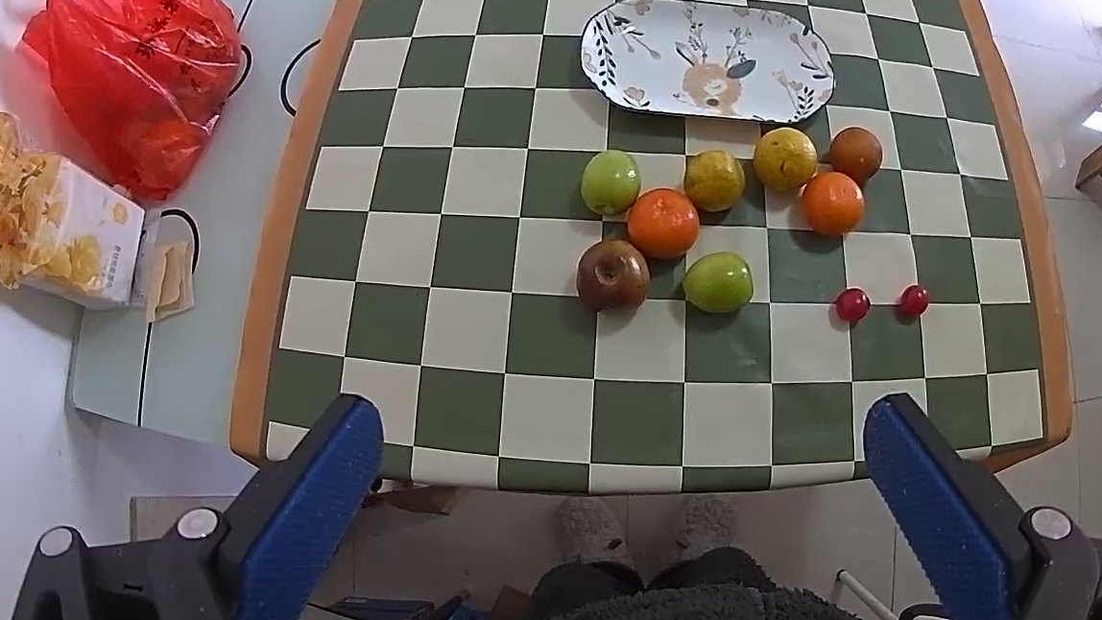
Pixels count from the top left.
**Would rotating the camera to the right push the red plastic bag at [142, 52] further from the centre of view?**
yes

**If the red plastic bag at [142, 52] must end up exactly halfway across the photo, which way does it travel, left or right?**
right

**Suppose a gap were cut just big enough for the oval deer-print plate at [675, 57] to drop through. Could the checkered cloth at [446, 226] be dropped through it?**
no

